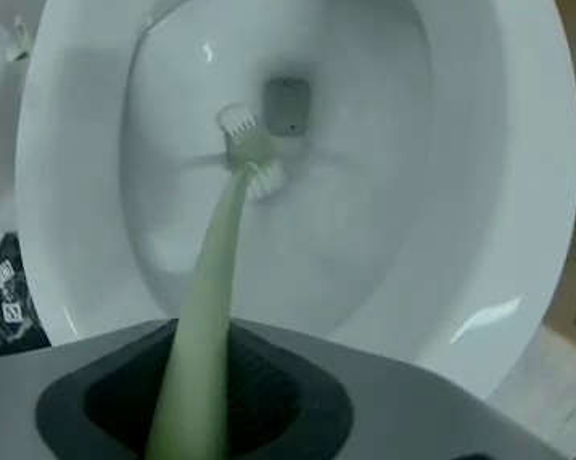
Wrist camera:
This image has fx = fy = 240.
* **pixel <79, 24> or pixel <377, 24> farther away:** pixel <377, 24>
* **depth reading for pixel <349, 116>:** 0.286 m
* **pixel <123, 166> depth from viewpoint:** 0.185 m
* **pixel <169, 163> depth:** 0.247 m
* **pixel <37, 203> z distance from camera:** 0.111 m
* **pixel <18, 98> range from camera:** 0.306 m
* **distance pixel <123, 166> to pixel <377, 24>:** 0.292 m
